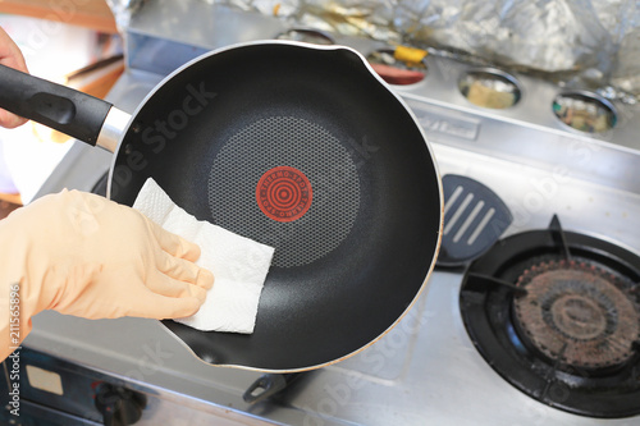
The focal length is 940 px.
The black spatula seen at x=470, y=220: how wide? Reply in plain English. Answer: Looks like 8.5 cm.
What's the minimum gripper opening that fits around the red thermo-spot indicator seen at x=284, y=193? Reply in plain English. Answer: 4.7 cm
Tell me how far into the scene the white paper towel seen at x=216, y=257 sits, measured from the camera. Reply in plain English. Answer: I'd estimate 77.7 cm.
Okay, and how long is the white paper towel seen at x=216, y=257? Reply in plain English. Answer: Approximately 14.8 cm.
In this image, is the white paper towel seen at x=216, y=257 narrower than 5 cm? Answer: no
